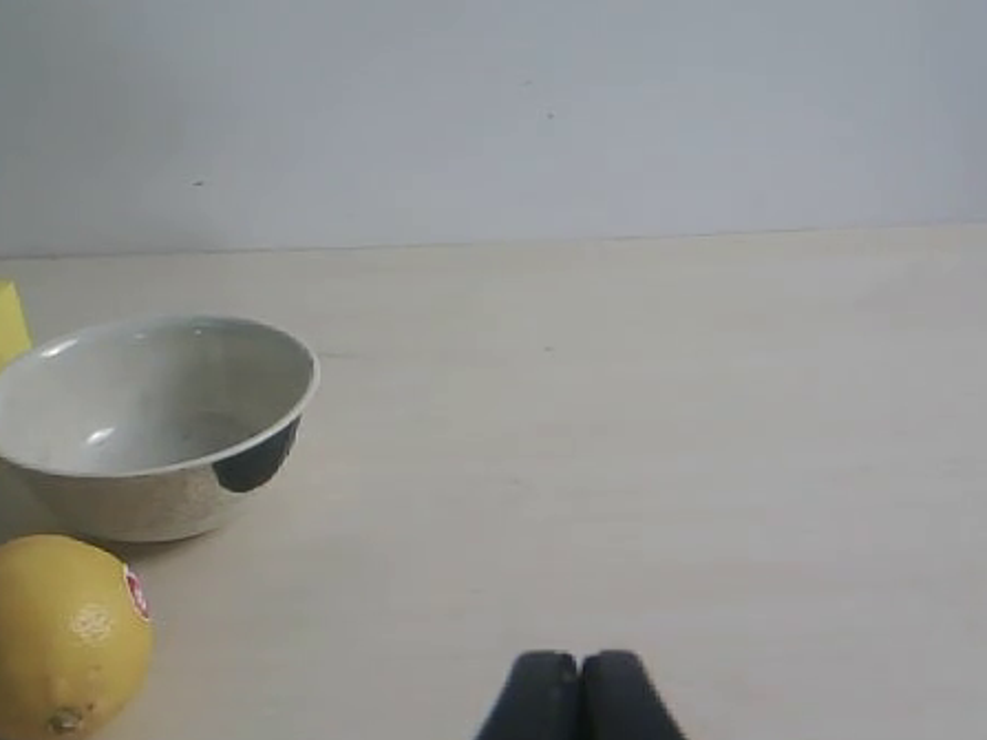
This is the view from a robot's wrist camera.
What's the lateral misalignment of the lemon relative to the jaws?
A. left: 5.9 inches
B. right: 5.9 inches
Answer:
A. left: 5.9 inches
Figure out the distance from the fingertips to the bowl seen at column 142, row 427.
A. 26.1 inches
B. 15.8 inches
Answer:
B. 15.8 inches
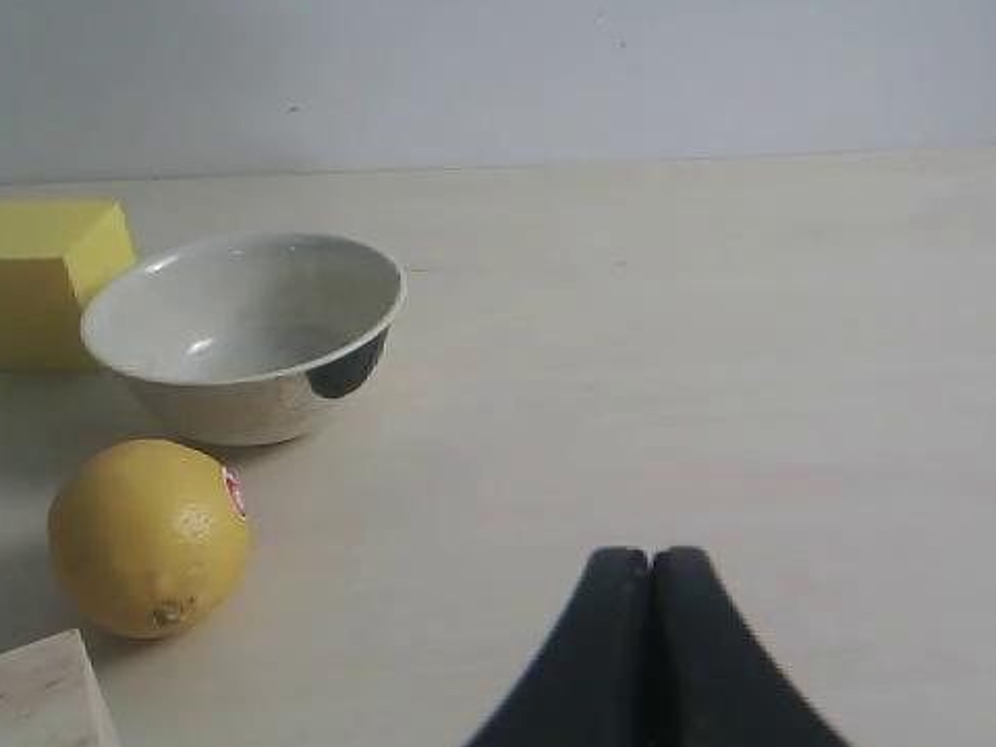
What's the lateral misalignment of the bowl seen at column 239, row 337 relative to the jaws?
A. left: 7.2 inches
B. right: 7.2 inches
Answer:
A. left: 7.2 inches
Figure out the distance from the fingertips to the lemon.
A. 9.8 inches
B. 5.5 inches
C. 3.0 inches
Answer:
A. 9.8 inches
